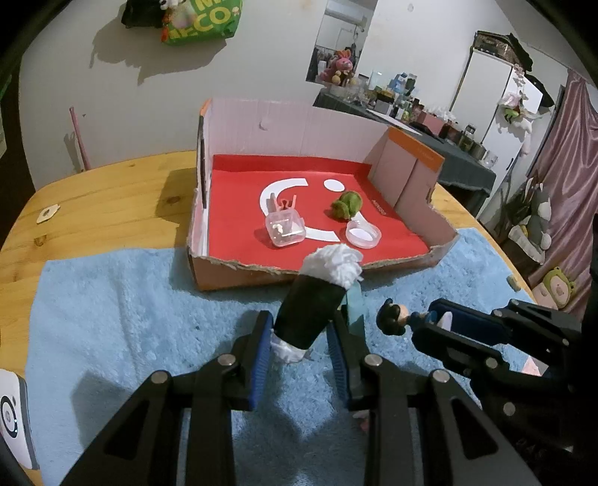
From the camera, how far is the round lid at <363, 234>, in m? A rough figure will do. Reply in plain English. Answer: Relative to the camera, the round lid at <363, 234> sits at a depth of 0.26 meters.
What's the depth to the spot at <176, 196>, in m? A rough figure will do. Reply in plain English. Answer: In camera coordinates, the spot at <176, 196> has a depth of 0.26 meters.
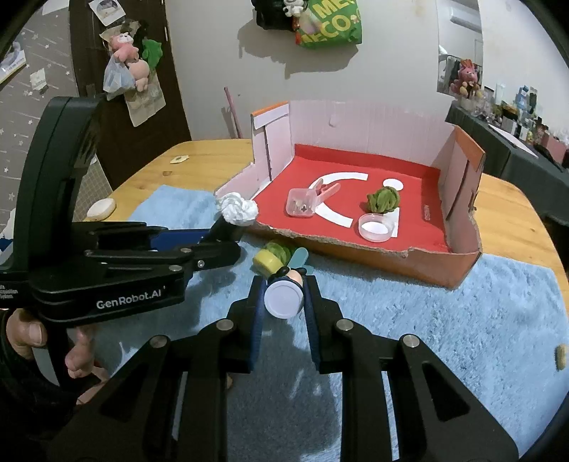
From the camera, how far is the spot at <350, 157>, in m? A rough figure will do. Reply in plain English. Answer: Relative to the camera, the spot at <350, 157> sits at a depth of 0.34 meters.
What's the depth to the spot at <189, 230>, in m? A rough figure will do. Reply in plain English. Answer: In camera coordinates, the spot at <189, 230> has a depth of 0.17 meters.
